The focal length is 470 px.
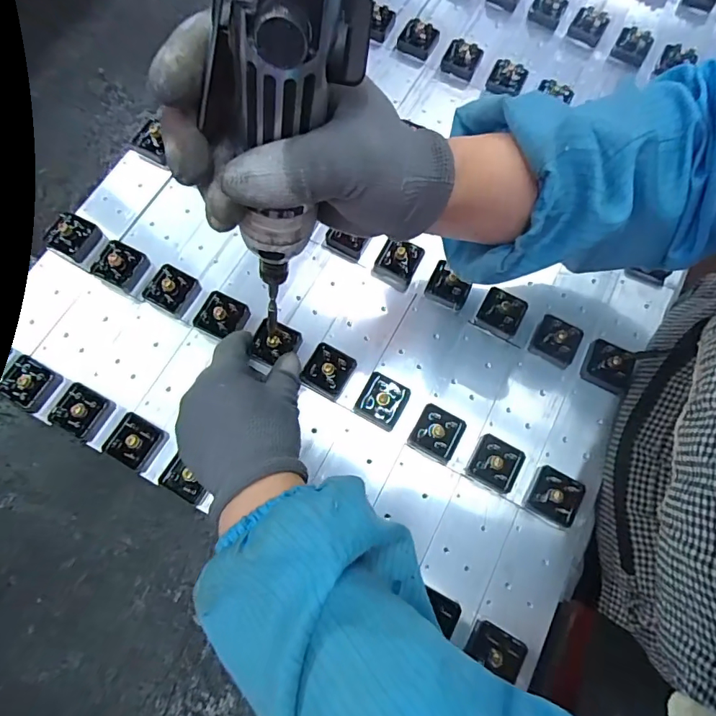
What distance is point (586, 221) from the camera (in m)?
0.255

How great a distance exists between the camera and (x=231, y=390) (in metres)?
0.303

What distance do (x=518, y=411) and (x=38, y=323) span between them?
411 millimetres

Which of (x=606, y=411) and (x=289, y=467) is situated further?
(x=606, y=411)

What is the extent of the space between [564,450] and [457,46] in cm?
41.7

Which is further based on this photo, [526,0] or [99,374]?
[526,0]

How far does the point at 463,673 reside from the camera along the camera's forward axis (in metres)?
0.224

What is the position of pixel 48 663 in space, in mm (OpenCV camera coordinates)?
(-226, 224, 346)

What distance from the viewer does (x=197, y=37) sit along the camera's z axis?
0.582 ft

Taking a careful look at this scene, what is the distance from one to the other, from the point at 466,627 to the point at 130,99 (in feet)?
1.926

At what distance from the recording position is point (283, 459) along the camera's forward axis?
0.935ft

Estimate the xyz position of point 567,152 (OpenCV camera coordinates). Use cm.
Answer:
(11.1, -10.9, 25.1)

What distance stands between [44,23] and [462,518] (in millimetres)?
674

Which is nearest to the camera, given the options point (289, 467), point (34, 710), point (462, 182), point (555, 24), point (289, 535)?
point (289, 535)

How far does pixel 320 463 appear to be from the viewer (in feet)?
1.215

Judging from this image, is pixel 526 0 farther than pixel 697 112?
Yes

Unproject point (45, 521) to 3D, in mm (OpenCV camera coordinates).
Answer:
(-249, 130, 378)

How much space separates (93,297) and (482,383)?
34.2 cm

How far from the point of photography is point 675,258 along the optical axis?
307mm

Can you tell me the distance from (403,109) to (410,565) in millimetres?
435

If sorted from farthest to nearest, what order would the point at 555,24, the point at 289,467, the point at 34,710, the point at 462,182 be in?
the point at 555,24
the point at 34,710
the point at 289,467
the point at 462,182

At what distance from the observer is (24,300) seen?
40.9 centimetres

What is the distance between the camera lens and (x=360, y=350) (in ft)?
1.309
